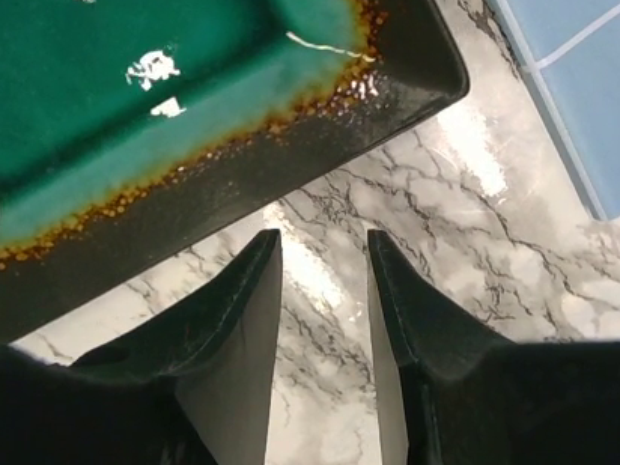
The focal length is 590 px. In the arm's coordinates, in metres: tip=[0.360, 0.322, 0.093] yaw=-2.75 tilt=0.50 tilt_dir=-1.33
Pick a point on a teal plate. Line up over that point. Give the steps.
Teal plate: pixel (137, 21)
Spot straight below the gripper: (314, 157)
Offset right in the image ≈ -0.055 m
Offset up in the image ≈ 0.048 m
Image right, in the arm's axes = (cos(yaw), sin(yaw)) = (cos(-2.75), sin(-2.75)) = (-0.924, -0.382)
Image up, in the arm's axes = (-sin(yaw), cos(yaw)) = (0.382, -0.924)
Move = offset right × image right + offset up × image up = -0.055 × (-0.924, -0.382) + 0.048 × (0.382, -0.924) = (0.069, -0.023) m
Goal = tip + move = (0.360, 0.322) + (0.069, -0.023) = (0.429, 0.299) m
Distance to move = √(0.069² + (-0.023)²) = 0.073 m
Already lined up (within 0.02 m)? 0.073 ≥ 0.02, so no
